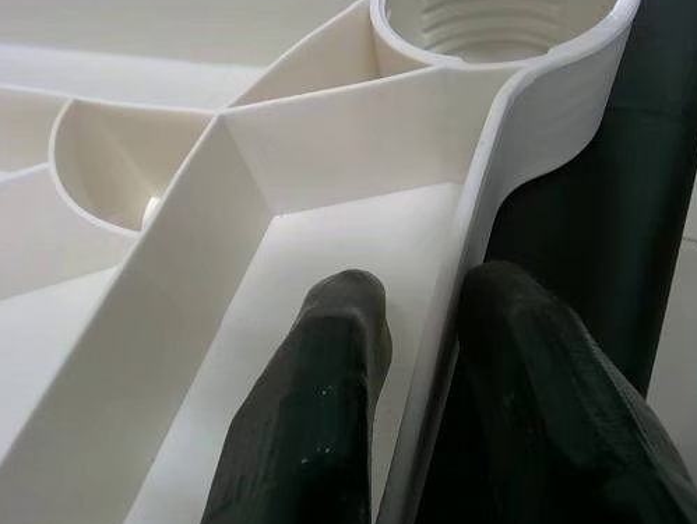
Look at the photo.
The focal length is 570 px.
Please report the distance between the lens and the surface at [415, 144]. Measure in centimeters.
~12.9 centimeters.
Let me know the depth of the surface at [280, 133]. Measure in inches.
~5.2 inches.
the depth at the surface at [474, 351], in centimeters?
~8.3 centimeters.
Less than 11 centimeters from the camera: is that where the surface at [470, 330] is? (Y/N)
Y.
